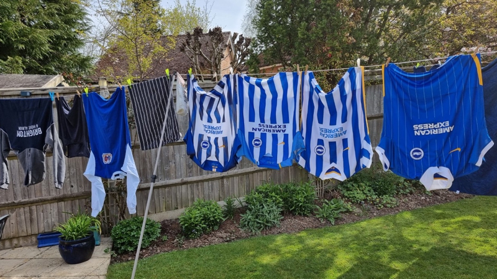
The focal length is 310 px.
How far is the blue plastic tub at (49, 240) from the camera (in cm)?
464.5
